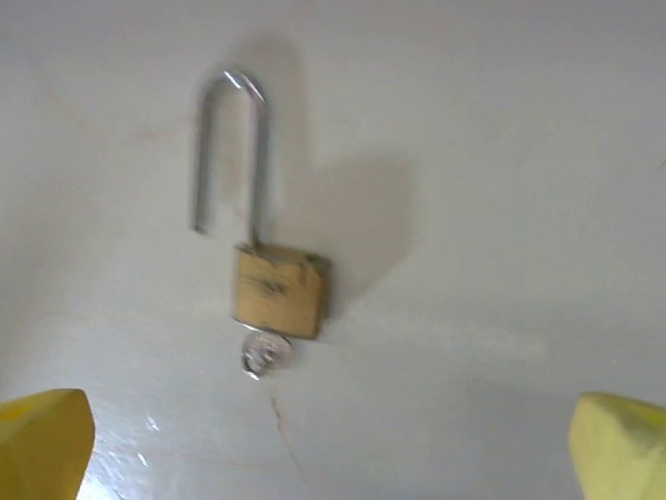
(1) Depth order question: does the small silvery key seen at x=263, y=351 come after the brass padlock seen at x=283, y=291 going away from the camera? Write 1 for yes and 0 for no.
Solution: 1
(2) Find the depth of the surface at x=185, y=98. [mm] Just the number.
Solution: 155
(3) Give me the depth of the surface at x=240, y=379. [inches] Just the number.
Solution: 7.2
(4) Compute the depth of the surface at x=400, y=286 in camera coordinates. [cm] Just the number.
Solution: 15.5
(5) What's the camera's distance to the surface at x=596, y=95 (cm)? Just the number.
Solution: 12.4
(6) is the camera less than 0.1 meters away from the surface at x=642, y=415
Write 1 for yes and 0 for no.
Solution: 1
